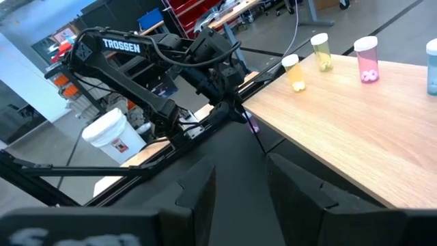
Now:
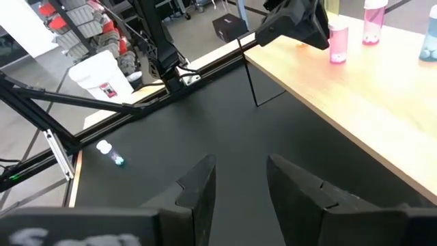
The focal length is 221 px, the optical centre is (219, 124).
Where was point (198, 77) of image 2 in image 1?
[202, 129]
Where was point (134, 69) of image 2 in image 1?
[143, 121]
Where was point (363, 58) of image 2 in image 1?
[364, 98]
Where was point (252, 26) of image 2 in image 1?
[251, 65]
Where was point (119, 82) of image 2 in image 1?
[130, 136]
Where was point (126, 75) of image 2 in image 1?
[136, 128]
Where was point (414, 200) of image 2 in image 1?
out of view
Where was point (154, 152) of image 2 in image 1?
hidden
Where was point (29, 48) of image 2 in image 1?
[47, 115]
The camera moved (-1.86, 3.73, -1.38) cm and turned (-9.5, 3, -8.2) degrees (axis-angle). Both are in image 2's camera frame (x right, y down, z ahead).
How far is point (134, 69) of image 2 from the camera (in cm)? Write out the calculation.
Match in image 1: (143, 121)
Lens distortion: small
Without the rotation = (143, 121) rotated by (9.5, -3, 8.2) degrees = (132, 71)
Disparity in x = 132 - 134 = -2 px, too small to triangulate
Depth ≈ 274.6 cm
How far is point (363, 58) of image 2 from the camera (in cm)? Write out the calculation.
Match in image 1: (364, 98)
Lens distortion: small
Without the rotation = (364, 98) rotated by (9.5, -3, 8.2) degrees = (356, 82)
Disparity in y = 82 - 58 = 24 px
Pixels from centre = 82 - 124 = -42 px
Depth = (focal length × move down - pixels from centre × move ahead) / disparity = (221 × 3.73 - (-42) × (-1.38)) / 24 = (824.33 - 57.96) / 24 = 766.37 / 24 = 31.9 cm
